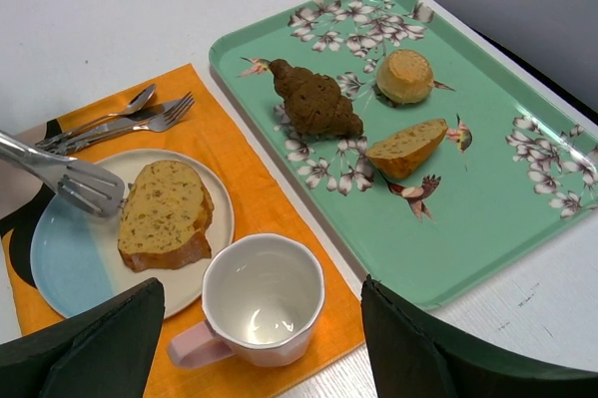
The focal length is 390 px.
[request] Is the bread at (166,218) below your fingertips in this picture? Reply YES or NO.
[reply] NO.
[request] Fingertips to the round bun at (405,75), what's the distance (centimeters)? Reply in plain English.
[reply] I'd put it at 40cm.
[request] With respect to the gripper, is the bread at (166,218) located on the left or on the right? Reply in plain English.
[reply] Left, no doubt.
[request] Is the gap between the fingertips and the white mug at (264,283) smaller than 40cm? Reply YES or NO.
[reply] YES
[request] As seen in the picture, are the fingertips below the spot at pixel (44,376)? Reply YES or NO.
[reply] NO.
